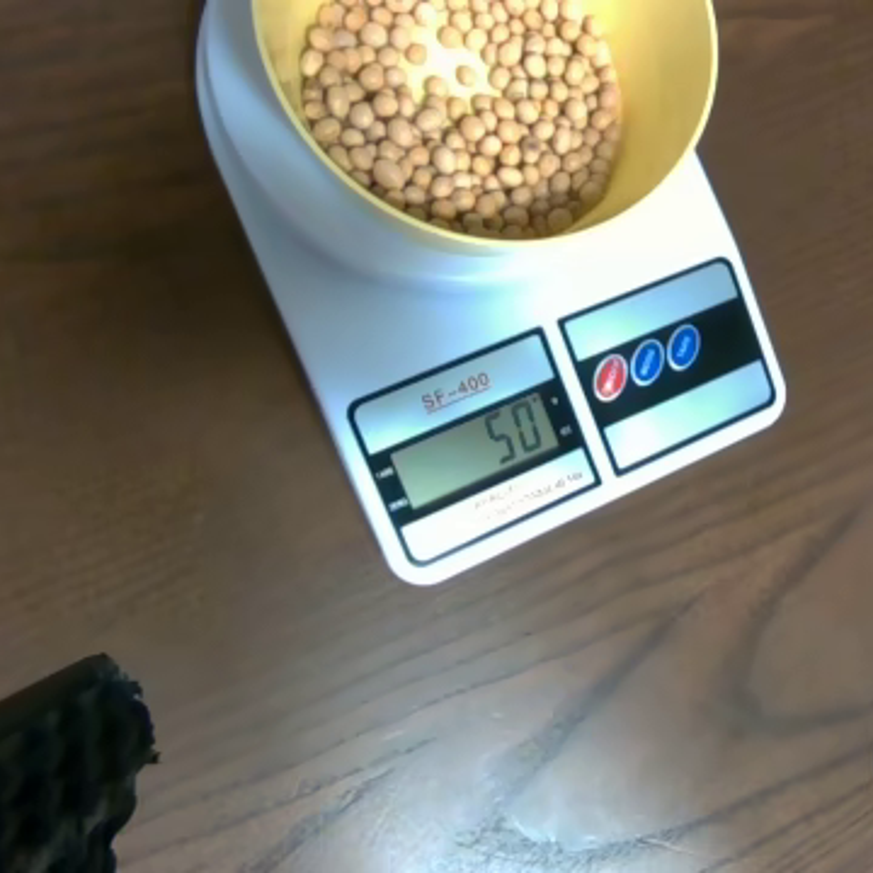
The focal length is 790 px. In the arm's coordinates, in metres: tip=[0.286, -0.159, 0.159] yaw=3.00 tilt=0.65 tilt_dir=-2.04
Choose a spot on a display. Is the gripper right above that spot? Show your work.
Display: pixel (491, 444)
Spot straight below the gripper: (395, 616)
Error right in the picture: about 0.027 m
Error up in the picture: about 0.054 m
Picture right, in the arm's axes = (cos(yaw), sin(yaw)) = (cos(3.00), sin(3.00)) = (-0.990, 0.141)
Picture up, in the arm's axes = (-sin(yaw), cos(yaw)) = (-0.141, -0.990)
Move = error right * picture right + error up * picture up = 0.027 * (-0.990, 0.141) + 0.054 * (-0.141, -0.990) = (-0.034, -0.050) m
Target = tip + move = (0.286, -0.159) + (-0.034, -0.050) = (0.252, -0.209) m
Distance to move = sqrt((-0.034)^2 + (-0.050)^2) = 0.060 m
Lined up (within 0.02 m)? 0.060 >= 0.02, so no
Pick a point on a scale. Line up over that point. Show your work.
Scale: pixel (532, 377)
Spot straight below the gripper: (395, 616)
Error right in the picture: about 0.040 m
Error up in the picture: about 0.076 m
Picture right, in the arm's axes = (cos(yaw), sin(yaw)) = (cos(3.00), sin(3.00)) = (-0.990, 0.141)
Picture up, in the arm's axes = (-sin(yaw), cos(yaw)) = (-0.141, -0.990)
Move = error right * picture right + error up * picture up = 0.040 * (-0.990, 0.141) + 0.076 * (-0.141, -0.990) = (-0.050, -0.070) m
Target = tip + move = (0.286, -0.159) + (-0.050, -0.070) = (0.236, -0.229) m
Distance to move = sqrt((-0.050)^2 + (-0.070)^2) = 0.086 m
Lined up to begin with (within 0.02 m)? 0.086 >= 0.02, so no
